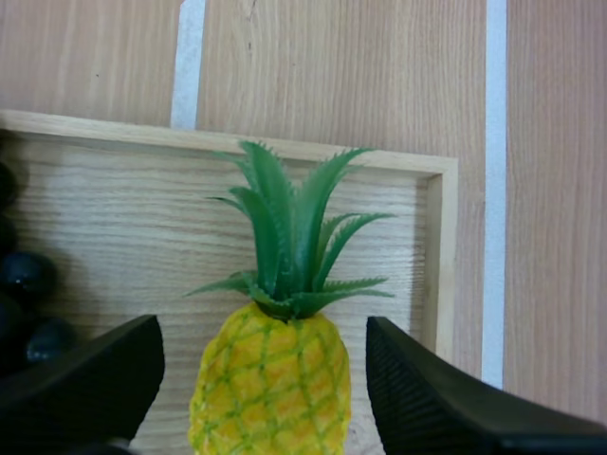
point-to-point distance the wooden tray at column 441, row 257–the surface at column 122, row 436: 137 millimetres
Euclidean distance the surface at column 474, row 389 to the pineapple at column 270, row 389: 66 millimetres
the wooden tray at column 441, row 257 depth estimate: 166 millimetres
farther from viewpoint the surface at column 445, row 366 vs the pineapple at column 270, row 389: The pineapple at column 270, row 389
